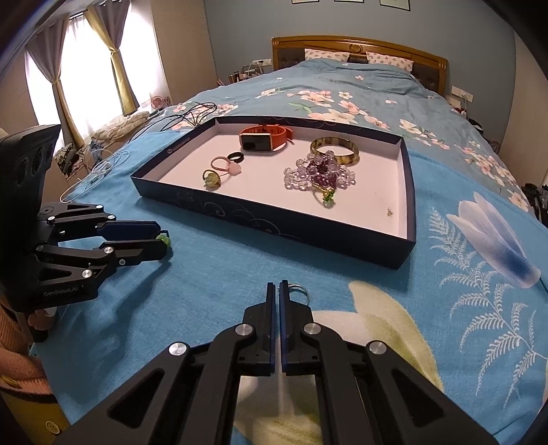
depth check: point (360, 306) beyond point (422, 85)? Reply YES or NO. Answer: NO
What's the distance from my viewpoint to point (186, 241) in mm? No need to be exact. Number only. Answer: 172
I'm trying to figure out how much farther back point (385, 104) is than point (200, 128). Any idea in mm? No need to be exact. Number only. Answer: 419
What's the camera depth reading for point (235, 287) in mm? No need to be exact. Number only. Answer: 140
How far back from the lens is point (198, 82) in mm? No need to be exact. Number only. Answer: 2005
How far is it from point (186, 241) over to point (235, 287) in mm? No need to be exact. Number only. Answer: 66
